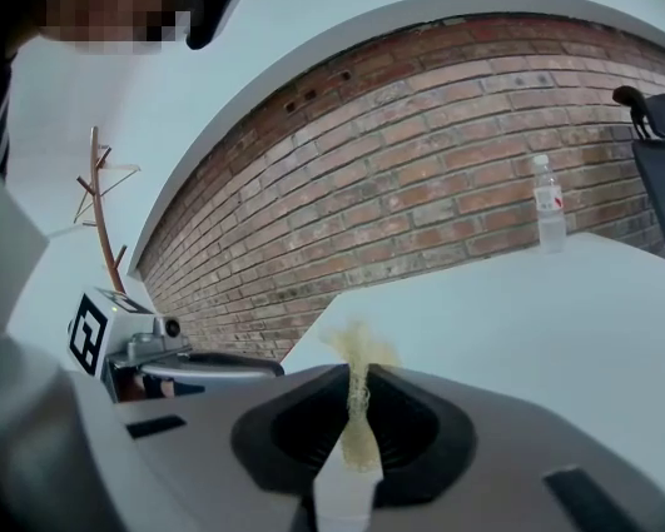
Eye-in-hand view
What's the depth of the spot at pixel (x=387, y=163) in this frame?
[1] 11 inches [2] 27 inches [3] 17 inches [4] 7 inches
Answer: [3] 17 inches
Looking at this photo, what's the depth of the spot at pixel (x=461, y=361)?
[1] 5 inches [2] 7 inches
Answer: [2] 7 inches
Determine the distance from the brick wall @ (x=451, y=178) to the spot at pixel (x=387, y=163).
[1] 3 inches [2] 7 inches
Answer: [2] 7 inches
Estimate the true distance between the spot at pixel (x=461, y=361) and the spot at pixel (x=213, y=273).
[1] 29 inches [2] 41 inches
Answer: [2] 41 inches
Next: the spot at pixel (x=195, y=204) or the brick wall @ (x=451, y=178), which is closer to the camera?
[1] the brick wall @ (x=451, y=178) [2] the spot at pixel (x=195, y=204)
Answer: [1] the brick wall @ (x=451, y=178)
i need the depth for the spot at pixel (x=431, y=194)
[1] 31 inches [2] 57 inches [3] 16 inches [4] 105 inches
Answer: [3] 16 inches
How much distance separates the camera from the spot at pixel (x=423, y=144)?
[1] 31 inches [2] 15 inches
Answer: [2] 15 inches
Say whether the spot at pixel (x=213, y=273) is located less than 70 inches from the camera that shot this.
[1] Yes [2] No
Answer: [1] Yes
